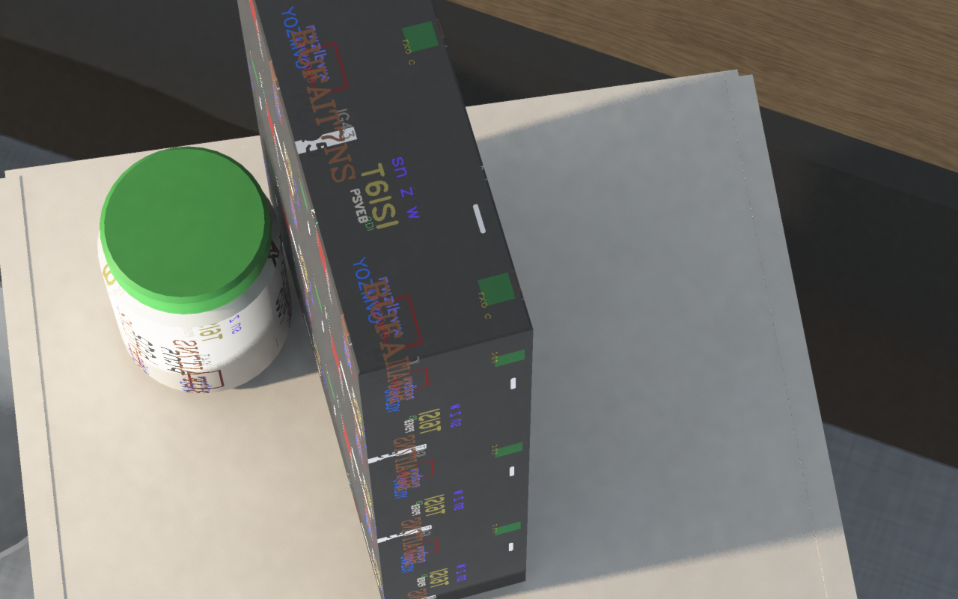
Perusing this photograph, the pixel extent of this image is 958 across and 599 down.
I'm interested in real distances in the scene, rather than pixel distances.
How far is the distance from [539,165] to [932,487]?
52.9 centimetres

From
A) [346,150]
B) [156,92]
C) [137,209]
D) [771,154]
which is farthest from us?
[156,92]

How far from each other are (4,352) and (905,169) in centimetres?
52.4

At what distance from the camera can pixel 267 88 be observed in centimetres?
110.2

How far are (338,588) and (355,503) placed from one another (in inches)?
1.38

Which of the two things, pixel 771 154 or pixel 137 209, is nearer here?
pixel 137 209

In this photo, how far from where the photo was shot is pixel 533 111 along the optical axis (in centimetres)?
134.3

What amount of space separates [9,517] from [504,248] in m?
0.811

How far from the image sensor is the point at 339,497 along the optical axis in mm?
1282

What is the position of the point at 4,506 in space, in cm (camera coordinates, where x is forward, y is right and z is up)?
(177.6, -26.3, -11.5)

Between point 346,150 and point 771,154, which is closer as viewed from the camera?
point 346,150

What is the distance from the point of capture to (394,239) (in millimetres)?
1016

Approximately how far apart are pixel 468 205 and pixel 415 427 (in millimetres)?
85

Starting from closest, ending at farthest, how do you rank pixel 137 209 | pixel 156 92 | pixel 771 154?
pixel 137 209, pixel 771 154, pixel 156 92

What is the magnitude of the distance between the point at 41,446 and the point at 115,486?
35 millimetres

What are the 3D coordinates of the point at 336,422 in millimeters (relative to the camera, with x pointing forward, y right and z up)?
(1254, -56, -48)

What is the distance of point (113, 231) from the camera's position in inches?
47.85

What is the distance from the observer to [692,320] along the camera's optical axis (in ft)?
4.294

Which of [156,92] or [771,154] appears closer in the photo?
[771,154]

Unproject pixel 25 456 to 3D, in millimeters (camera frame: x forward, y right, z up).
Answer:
(1288, -183, -63)

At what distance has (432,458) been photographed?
3.595 ft

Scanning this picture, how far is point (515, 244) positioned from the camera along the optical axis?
4.335ft

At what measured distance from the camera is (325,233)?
1017 millimetres
